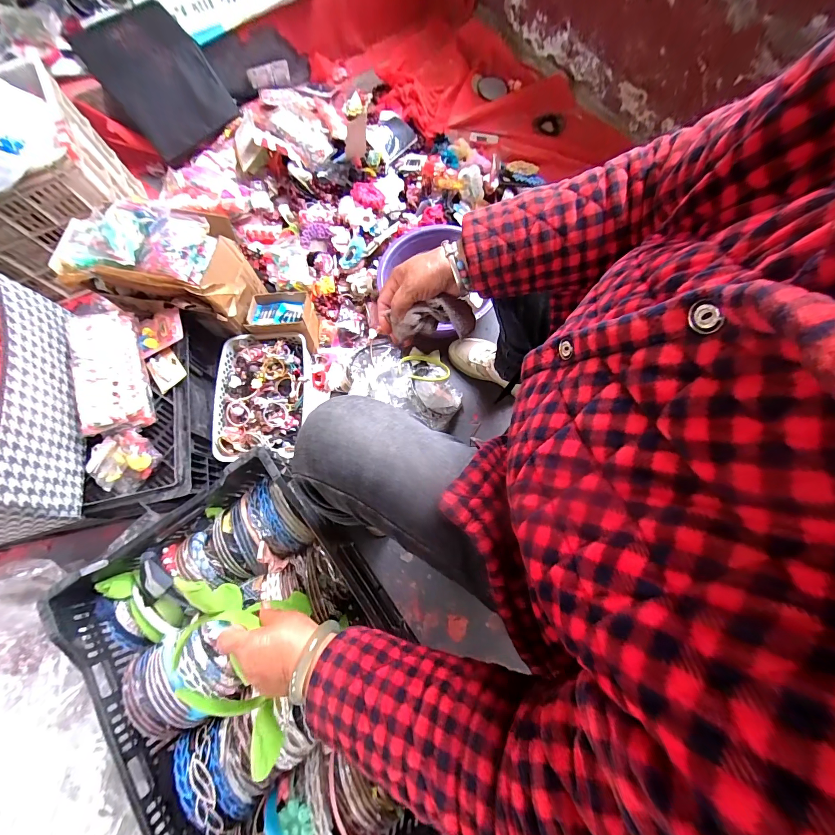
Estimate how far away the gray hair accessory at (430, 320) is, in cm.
44.1
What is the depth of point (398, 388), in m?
0.742
